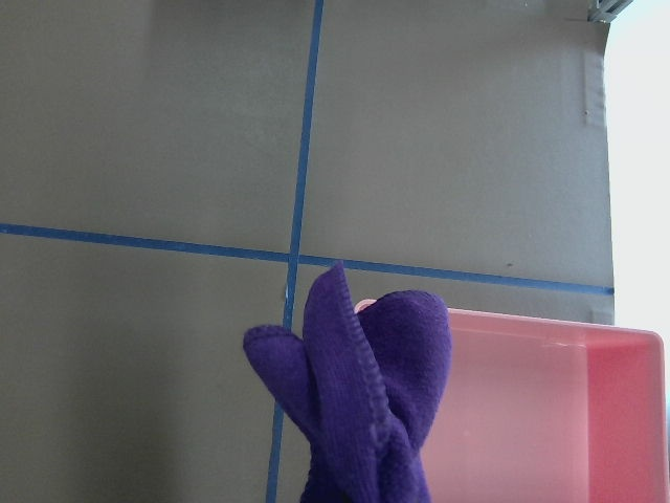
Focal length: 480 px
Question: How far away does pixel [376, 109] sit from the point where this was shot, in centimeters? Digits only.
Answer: 58.6

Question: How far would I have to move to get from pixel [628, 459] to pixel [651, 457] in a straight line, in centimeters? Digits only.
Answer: 2.8

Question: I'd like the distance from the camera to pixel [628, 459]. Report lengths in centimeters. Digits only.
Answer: 50.1

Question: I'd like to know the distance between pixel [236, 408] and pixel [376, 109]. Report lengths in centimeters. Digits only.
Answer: 37.5

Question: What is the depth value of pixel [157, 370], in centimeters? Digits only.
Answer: 48.5

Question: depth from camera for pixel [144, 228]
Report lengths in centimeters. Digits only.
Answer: 50.8

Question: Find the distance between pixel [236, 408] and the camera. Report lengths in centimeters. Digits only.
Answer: 49.3

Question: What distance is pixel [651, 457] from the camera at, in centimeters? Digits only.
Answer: 47.7

